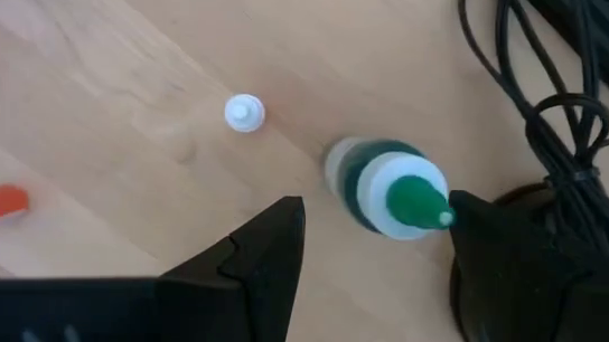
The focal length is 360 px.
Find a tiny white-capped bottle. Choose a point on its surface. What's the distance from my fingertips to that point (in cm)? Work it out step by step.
Where the fingertips would meet: pixel (379, 203), depth: about 10.9 cm
Tiny white-capped bottle: pixel (243, 112), depth: about 15.1 cm
Ahead = object depth - fingertip depth = 15.1 - 10.9 = 4.2 cm
Right of the fingertips: about -5.3 cm
Down from the fingertips: about -3.1 cm
Distance = sqrt(ahead^2 + right^2 + down^2) = sqrt(4.2^2 + (-5.3)^2 + (-3.1)^2) = 7.4 cm
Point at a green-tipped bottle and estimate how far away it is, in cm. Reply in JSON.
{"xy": [392, 191], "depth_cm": 10.6}
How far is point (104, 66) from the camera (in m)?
0.180
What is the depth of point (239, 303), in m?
0.055
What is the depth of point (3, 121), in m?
0.175
